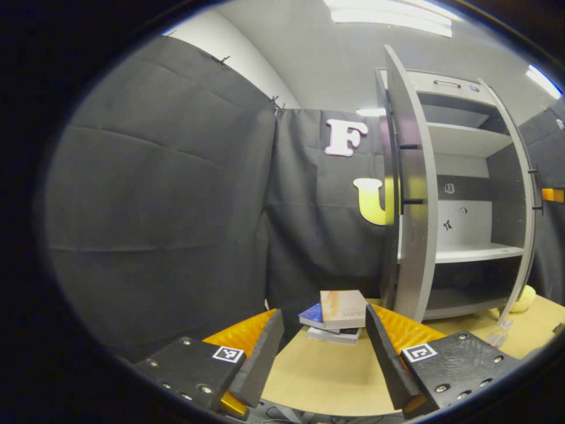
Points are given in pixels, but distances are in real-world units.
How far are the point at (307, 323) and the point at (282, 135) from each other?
118.5 centimetres
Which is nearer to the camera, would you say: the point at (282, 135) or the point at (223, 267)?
the point at (223, 267)
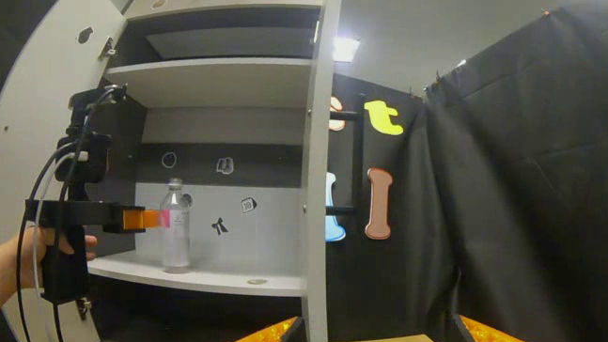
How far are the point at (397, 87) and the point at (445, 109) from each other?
36.8 centimetres
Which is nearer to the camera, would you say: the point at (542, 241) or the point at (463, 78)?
the point at (542, 241)
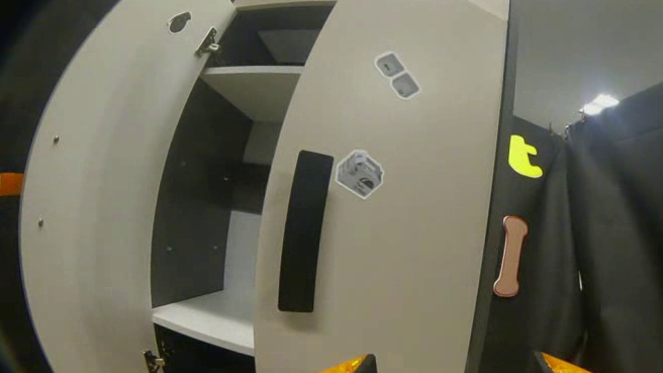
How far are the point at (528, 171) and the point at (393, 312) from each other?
103.5 centimetres
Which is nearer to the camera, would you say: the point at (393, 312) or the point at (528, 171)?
the point at (393, 312)
